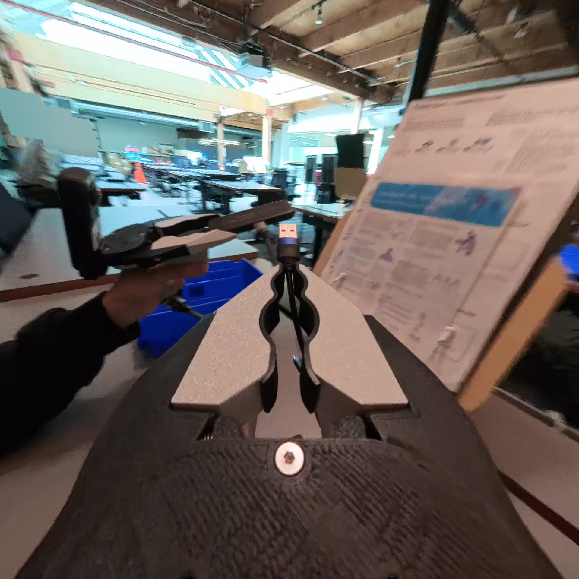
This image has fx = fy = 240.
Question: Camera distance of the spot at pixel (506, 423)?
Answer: approx. 0.406 metres

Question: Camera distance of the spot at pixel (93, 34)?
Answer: approx. 4.287 metres

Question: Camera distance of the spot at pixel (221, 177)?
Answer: approx. 4.274 metres

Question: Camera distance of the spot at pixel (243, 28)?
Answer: approx. 4.503 metres

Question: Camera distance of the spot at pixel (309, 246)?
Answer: approx. 3.751 metres

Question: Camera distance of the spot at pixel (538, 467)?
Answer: approx. 0.346 metres

